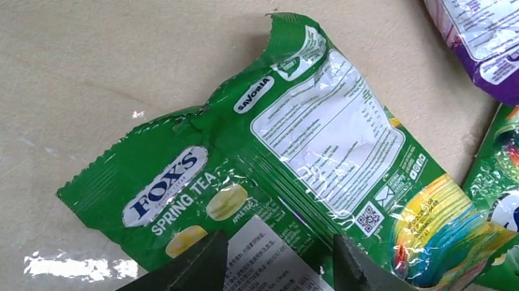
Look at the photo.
forward gap from fingertips along the gripper's pointing direction to the magenta candy bag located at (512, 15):
4 inches
left or right from the fingertips to the magenta candy bag:
Right
